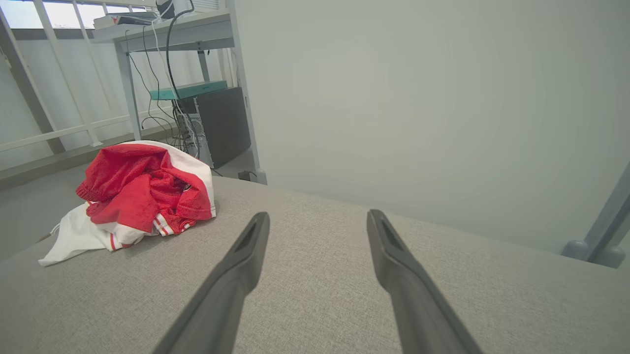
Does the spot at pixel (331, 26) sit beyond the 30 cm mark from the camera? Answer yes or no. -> yes
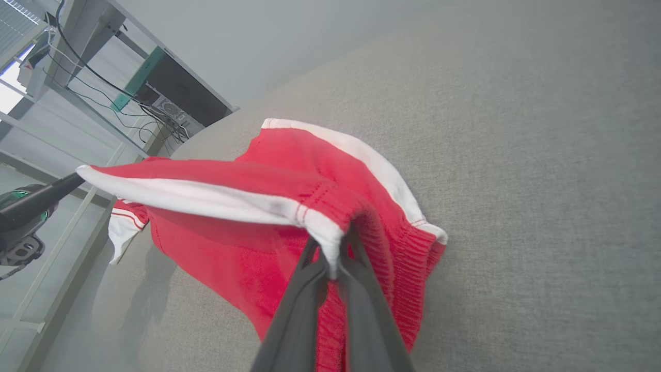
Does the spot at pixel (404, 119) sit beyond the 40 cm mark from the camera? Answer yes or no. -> no
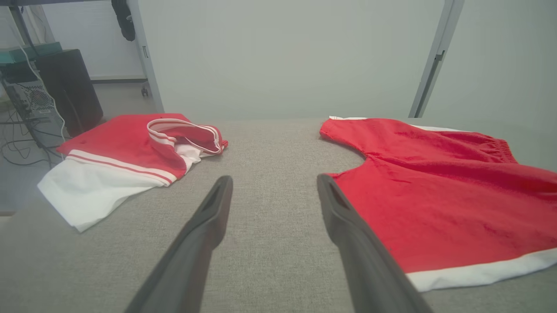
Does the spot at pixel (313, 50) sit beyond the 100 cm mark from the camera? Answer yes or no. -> no
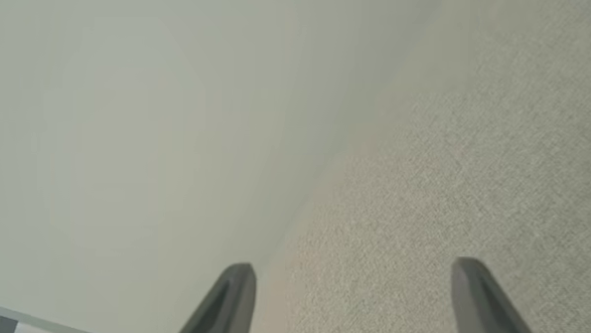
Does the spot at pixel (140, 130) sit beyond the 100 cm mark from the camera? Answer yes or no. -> no
